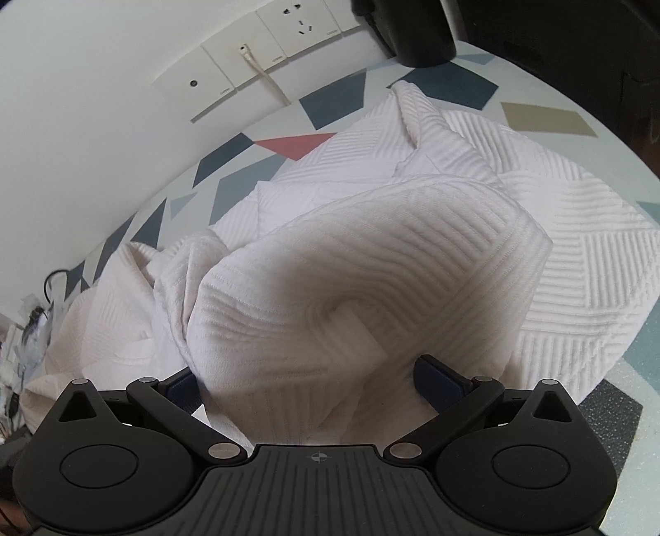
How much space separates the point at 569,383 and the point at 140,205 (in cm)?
62.6

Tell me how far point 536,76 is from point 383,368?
1.200 feet

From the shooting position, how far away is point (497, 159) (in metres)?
0.186

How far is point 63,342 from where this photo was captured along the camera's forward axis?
1.054 feet

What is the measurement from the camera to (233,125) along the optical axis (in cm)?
42.0

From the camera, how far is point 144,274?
27.7 centimetres

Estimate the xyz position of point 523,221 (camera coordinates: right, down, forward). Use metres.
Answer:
(0.098, -0.030, 0.119)

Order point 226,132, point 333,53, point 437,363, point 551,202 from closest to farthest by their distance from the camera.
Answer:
1. point 437,363
2. point 551,202
3. point 333,53
4. point 226,132

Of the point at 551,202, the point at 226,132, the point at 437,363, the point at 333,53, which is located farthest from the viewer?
the point at 226,132

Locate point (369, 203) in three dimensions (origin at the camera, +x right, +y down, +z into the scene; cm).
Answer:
(2.3, -3.6, 12.9)

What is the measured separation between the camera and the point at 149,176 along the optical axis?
455 mm

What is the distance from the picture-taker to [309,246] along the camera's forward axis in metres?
0.128

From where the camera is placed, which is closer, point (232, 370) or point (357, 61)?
point (232, 370)

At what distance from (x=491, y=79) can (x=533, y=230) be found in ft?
0.840

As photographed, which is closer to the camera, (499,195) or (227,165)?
(499,195)

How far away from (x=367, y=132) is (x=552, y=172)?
0.528ft

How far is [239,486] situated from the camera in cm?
4.6

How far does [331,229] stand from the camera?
0.129 meters

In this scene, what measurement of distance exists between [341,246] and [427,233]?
0.039 meters

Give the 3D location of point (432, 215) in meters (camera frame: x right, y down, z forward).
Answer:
(0.051, -0.030, 0.125)

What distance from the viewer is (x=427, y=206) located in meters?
0.125

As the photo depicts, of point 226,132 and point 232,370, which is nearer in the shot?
point 232,370

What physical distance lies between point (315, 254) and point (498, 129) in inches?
7.49
